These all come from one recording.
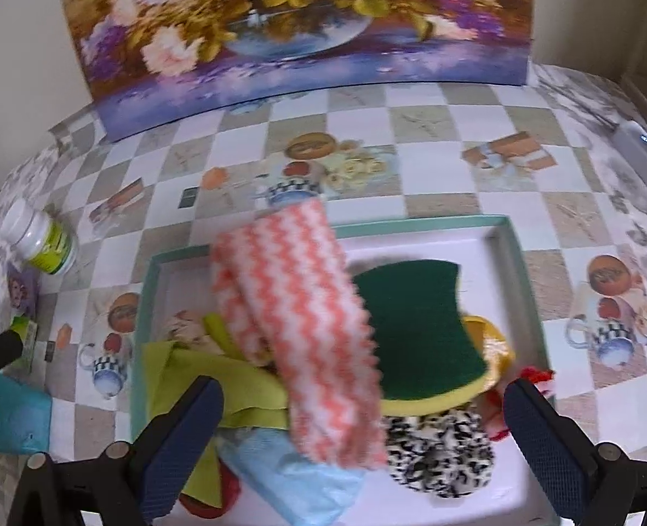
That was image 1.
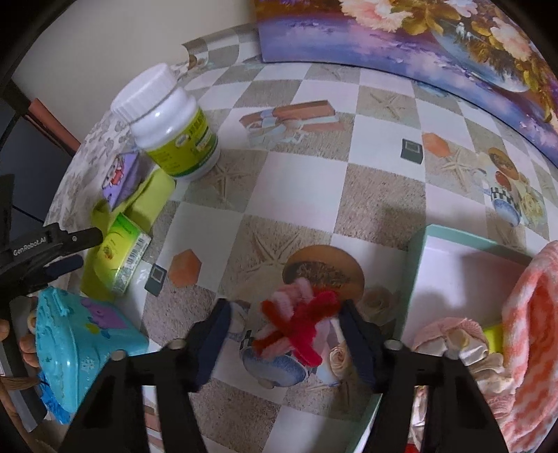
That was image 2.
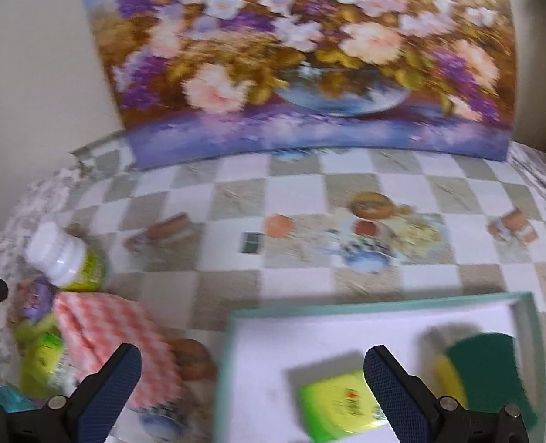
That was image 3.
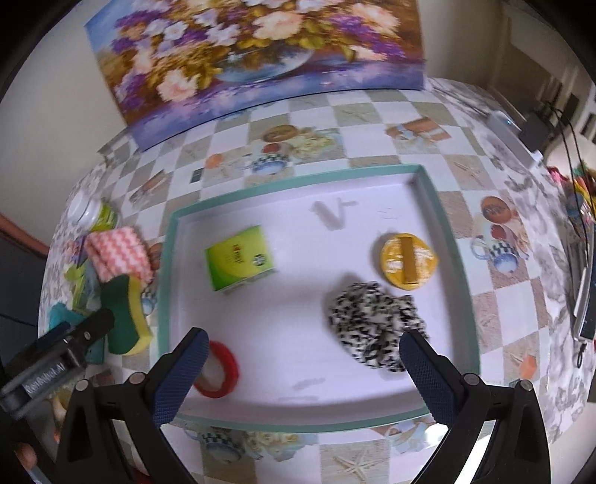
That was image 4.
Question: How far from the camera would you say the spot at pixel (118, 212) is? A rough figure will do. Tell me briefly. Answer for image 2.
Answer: 17 cm, roughly.

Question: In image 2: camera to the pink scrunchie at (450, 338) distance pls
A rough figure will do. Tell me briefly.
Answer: 8 cm, roughly.

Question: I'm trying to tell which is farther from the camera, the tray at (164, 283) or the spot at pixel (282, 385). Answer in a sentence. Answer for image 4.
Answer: The tray at (164, 283) is further.

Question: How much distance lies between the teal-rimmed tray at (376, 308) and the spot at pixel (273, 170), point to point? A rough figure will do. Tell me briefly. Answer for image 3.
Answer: Roughly 21 cm.

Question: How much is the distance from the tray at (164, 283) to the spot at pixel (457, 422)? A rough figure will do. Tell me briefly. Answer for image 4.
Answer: roughly 26 cm

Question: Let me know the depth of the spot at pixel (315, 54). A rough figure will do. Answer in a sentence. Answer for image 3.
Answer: I'd say 28 cm.

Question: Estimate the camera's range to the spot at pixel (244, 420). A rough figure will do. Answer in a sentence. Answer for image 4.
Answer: Its depth is about 18 cm.

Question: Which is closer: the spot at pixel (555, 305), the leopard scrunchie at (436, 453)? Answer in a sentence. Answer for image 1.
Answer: The leopard scrunchie at (436, 453) is closest.

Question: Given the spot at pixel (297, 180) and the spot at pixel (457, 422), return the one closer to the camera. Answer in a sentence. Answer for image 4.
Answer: I'd say the spot at pixel (457, 422).

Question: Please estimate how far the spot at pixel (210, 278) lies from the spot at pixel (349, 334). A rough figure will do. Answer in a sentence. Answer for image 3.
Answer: I'd say 14 cm.

